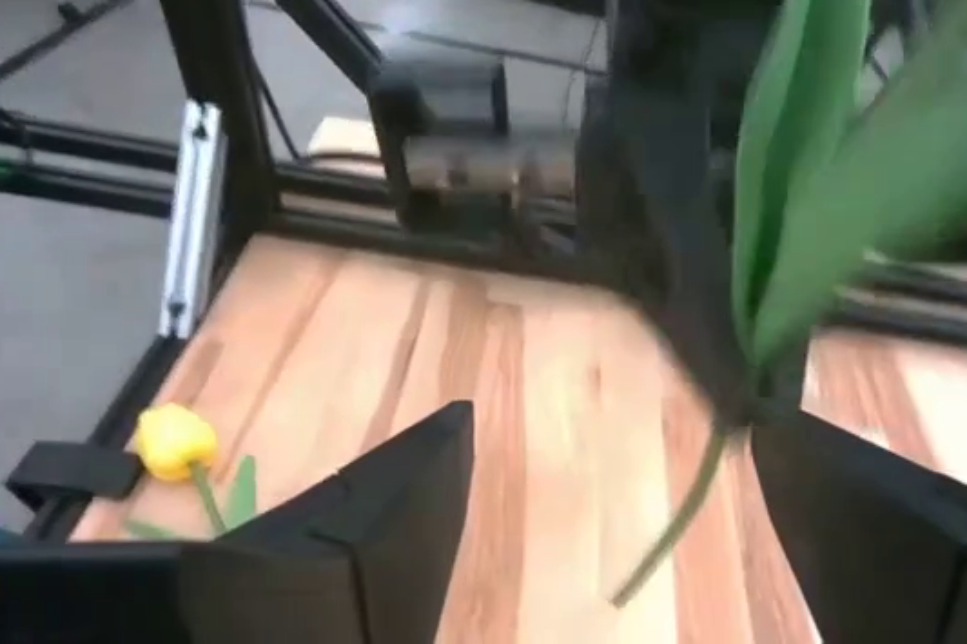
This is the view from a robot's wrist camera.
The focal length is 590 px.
During a left-to-right gripper sweep in the camera's view, is the leaf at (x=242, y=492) reached before or after the gripper's present spot? Before
Suppose someone pokes the leaf so it slides left in the picture; does it go toward the centre or away from the centre of the frame? Away from the centre
